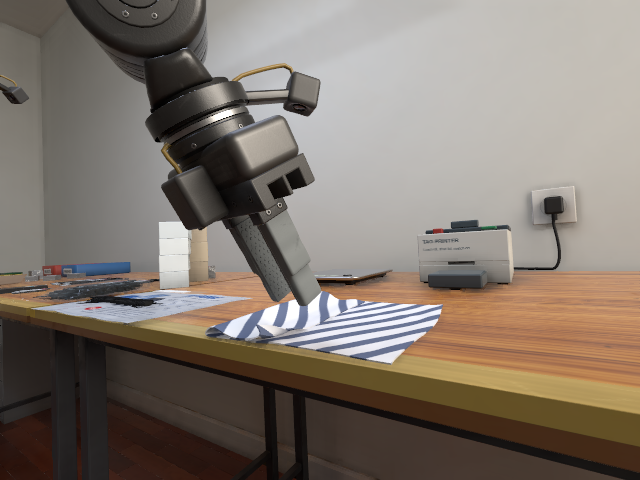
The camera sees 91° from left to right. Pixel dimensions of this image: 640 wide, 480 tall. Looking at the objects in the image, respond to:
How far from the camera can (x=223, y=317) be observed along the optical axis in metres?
0.37

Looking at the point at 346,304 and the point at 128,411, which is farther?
the point at 128,411

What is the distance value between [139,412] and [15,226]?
1.76 metres

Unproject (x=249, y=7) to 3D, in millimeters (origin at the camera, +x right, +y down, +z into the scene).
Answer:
(-286, -943, 1286)

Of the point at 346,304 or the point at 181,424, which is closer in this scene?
the point at 346,304

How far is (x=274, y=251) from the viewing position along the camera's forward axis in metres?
0.23

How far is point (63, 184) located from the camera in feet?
7.47

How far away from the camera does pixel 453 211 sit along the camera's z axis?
0.87 m

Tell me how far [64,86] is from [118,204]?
46.25 inches

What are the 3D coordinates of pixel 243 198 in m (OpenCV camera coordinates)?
(-0.047, -0.025, 0.194)

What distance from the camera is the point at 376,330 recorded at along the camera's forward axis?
27.8 centimetres

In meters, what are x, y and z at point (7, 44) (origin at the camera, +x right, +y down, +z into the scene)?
(-2.318, -1.450, 2.351)

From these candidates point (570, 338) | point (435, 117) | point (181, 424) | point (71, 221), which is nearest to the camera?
point (570, 338)

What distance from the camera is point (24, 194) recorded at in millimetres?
2385

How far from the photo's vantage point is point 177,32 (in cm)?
17.6

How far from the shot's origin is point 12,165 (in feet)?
7.67

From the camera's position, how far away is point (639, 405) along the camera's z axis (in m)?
0.14

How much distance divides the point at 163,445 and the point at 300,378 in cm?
156.0

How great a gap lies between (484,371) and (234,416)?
1408 millimetres

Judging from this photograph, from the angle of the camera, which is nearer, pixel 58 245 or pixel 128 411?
pixel 128 411

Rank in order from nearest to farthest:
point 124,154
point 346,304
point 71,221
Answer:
point 346,304
point 124,154
point 71,221

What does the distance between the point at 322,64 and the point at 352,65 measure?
12.2 centimetres

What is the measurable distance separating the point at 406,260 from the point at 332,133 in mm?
493
